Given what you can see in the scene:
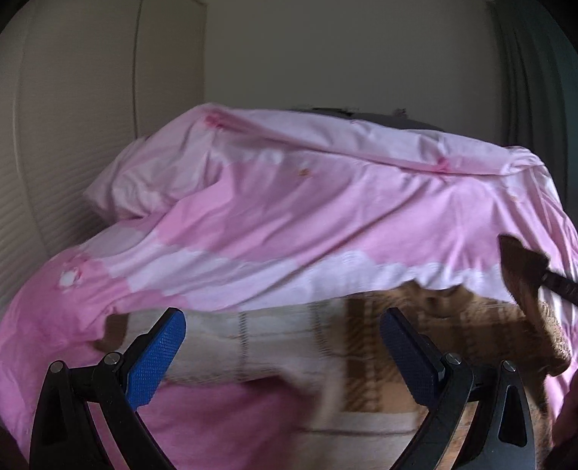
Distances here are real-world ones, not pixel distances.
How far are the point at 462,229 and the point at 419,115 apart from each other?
190.1 centimetres

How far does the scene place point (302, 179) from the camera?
50.7 centimetres

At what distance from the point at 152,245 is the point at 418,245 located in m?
0.52

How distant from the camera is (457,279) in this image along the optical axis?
0.33 metres

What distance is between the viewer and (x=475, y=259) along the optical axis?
34.2 centimetres

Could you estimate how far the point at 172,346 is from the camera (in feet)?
0.29

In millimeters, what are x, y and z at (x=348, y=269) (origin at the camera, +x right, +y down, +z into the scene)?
(95, 55, 365)

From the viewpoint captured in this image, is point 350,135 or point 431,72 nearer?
point 350,135

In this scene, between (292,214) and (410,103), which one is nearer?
(292,214)

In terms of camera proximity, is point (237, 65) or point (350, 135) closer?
point (350, 135)

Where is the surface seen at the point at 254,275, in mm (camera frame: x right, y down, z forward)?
(-55, 65, 374)

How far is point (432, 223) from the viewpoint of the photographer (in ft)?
1.33

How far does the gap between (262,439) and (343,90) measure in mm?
2248

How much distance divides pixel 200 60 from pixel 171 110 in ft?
2.26

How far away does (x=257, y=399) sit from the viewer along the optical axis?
0.679ft

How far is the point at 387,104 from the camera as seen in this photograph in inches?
68.65

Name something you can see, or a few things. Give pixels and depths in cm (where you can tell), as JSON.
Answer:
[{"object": "lifted cuff", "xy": [518, 266]}, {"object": "pale wardrobe", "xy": [76, 136]}, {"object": "pink bed cover", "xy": [285, 213], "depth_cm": 48.2}, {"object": "small brown plaid sweater", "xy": [438, 334], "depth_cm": 26.3}]

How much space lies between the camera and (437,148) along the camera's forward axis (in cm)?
45.6
